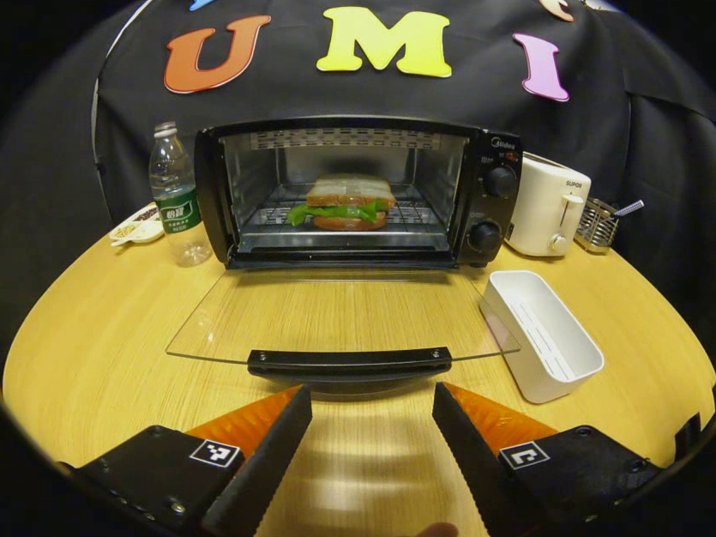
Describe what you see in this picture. Your two gripper fingers face a black toaster oven with its glass door open and a sandwich inside, on a wooden table with a bottle, a white toaster and a white bin, against a black backdrop with colorful letters.
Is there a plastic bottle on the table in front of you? Yes, a clear bottle with a green label is standing on the table.
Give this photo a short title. Sandwich in an open toaster oven
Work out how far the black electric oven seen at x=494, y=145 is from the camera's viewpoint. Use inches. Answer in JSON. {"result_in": 9.0}
